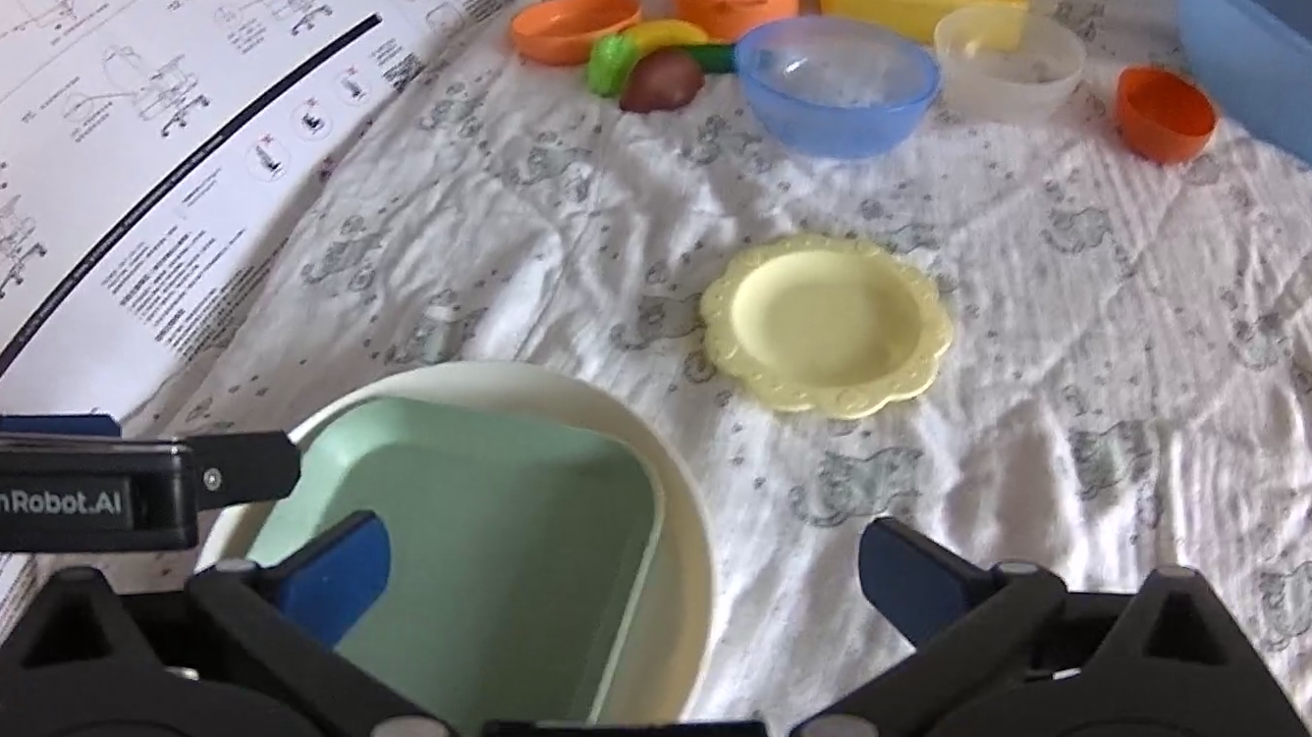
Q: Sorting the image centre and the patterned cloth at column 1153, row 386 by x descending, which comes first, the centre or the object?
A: the object
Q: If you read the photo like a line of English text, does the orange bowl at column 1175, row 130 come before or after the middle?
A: after
